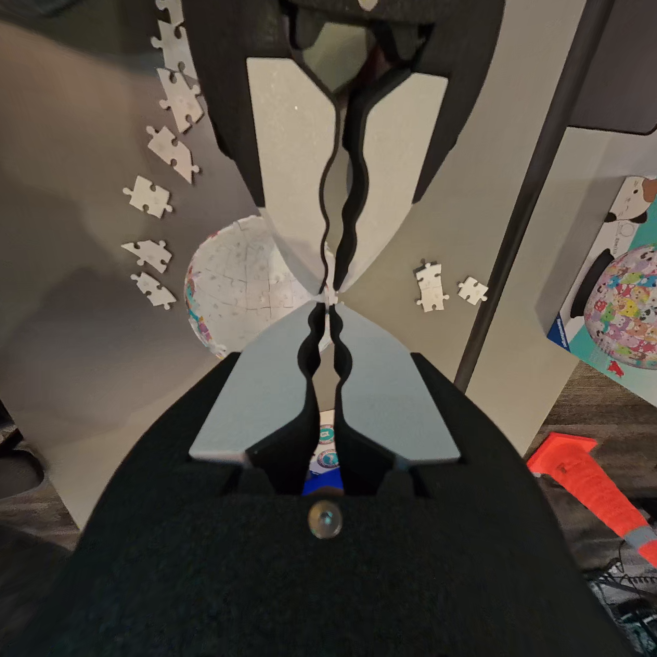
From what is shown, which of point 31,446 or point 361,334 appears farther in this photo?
point 31,446

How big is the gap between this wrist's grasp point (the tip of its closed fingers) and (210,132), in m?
0.21

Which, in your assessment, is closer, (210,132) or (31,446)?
(210,132)

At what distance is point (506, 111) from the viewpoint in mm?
248

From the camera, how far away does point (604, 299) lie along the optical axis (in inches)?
11.85

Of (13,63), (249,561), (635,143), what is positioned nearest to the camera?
(249,561)

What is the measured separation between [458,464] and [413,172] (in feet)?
0.34

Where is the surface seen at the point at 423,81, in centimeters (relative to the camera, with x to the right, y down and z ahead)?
(3.1, -8.0, 8.9)

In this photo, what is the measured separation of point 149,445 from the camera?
6.5 centimetres

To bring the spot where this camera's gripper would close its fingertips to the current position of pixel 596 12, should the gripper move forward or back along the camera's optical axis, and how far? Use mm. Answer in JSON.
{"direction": "forward", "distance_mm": 79}

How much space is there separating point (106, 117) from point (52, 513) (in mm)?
2212

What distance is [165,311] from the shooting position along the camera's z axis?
0.30m

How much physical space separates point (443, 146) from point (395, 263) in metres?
0.20

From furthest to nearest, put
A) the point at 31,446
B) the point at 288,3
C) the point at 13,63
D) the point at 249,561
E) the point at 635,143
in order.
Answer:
1. the point at 31,446
2. the point at 635,143
3. the point at 13,63
4. the point at 288,3
5. the point at 249,561

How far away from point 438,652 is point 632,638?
5.90 meters

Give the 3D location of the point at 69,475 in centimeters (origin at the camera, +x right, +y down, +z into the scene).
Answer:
(-37.8, 21.5, 40.2)

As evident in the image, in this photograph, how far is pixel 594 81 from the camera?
24.4 centimetres

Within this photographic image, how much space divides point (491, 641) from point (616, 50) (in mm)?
409

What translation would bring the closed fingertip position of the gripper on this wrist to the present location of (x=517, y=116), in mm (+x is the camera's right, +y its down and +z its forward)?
(172, -183, 108)

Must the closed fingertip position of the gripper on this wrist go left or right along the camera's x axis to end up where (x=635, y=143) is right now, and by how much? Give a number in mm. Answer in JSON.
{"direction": "right", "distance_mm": 301}

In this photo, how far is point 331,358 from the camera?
354mm

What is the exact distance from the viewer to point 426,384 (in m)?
0.08

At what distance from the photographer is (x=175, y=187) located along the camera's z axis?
0.25m

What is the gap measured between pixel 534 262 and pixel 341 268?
300 millimetres

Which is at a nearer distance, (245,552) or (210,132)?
(245,552)

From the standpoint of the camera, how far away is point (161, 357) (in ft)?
1.08

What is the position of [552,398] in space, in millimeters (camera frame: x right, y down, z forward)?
(347, 109, 427)
